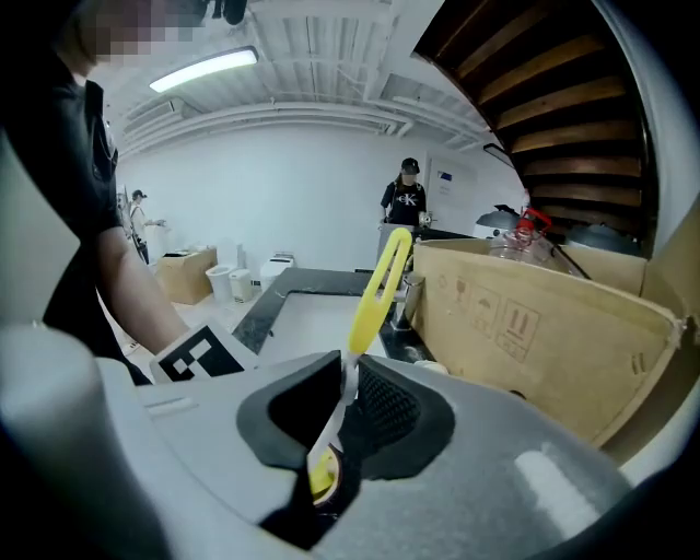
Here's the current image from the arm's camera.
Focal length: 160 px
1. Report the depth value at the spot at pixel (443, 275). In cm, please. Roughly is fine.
31 centimetres.
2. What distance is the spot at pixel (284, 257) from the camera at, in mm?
2346 millimetres.
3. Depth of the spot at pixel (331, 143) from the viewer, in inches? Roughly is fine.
77 inches.
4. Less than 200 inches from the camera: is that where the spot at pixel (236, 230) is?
Yes.
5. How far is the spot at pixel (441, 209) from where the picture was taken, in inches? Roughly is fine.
94 inches.
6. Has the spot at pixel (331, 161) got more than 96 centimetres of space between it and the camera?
Yes.
